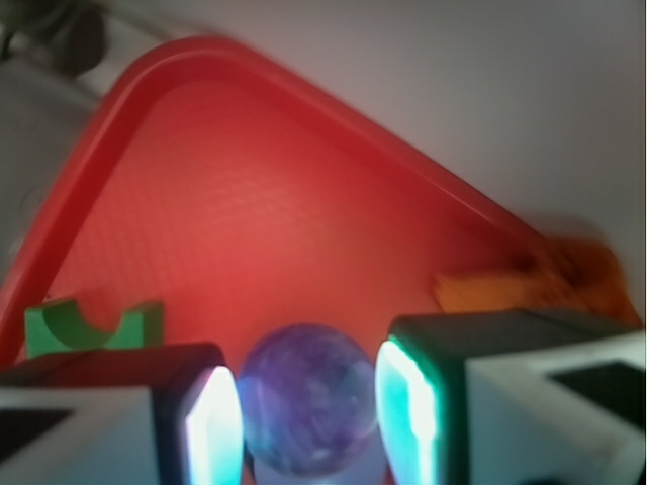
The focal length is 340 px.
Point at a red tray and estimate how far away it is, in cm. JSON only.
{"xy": [253, 223], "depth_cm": 18.1}
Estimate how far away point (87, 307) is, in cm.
17.5
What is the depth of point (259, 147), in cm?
17.7
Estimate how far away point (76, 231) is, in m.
0.171
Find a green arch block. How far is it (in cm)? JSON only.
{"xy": [88, 329], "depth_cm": 17.2}
